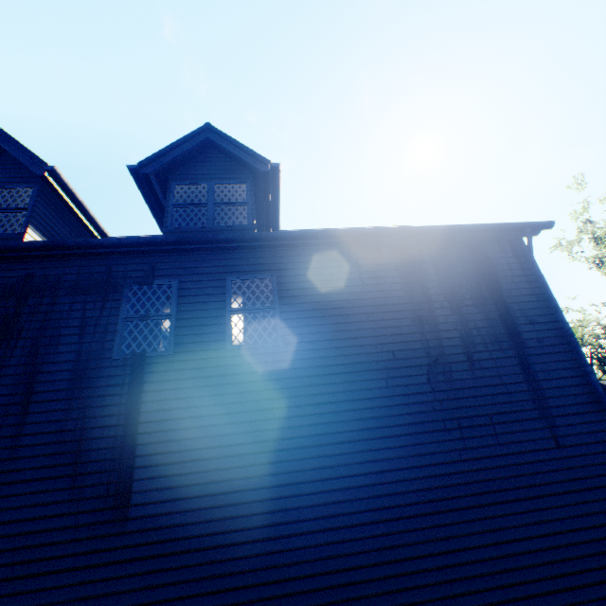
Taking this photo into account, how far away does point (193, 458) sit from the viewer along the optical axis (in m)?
4.89

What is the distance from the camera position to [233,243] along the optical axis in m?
6.56

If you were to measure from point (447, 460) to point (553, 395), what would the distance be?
2590 mm

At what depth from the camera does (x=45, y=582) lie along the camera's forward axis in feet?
13.5

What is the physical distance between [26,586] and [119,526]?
1232 millimetres

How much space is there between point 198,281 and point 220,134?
408 centimetres

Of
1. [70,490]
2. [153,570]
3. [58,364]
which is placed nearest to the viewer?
[153,570]

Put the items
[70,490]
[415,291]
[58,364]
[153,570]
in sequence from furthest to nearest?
[415,291], [58,364], [70,490], [153,570]

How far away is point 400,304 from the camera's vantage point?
641 centimetres

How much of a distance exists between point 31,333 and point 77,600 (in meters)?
4.21

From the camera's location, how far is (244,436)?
5.08 meters

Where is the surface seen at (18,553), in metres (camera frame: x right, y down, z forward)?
(-3.97, 3.49, 4.22)

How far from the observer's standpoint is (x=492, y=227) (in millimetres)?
7016

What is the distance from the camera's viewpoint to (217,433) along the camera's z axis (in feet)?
16.6

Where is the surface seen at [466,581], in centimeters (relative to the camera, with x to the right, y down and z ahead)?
(241, 411, 446)

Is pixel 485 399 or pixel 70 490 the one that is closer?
pixel 70 490

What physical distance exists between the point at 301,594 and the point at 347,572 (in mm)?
713

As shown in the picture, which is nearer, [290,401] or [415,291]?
[290,401]

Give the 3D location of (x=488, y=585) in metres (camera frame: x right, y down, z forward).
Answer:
(2.73, 4.16, 4.46)

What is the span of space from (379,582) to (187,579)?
8.97 ft

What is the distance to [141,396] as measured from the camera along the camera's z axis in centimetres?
523

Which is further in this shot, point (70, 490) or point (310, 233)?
point (310, 233)

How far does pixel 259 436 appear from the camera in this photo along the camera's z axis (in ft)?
16.8
